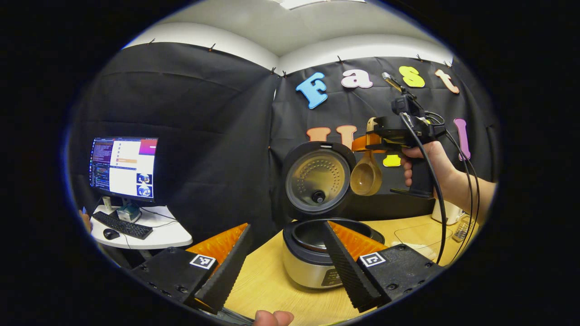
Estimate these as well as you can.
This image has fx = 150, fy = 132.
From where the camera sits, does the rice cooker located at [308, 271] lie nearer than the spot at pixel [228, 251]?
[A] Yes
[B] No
[B] No

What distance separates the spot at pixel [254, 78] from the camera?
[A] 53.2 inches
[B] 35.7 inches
[B] 35.7 inches

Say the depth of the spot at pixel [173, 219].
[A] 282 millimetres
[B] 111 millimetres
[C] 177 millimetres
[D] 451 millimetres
[D] 451 millimetres

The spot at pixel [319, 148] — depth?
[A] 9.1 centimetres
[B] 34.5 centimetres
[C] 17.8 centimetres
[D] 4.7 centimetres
[B] 34.5 centimetres

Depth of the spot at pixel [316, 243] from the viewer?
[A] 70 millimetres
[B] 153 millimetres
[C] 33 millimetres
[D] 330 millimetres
[D] 330 millimetres

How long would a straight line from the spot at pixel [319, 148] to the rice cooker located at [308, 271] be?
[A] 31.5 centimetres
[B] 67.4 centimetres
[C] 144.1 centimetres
[A] 31.5 centimetres

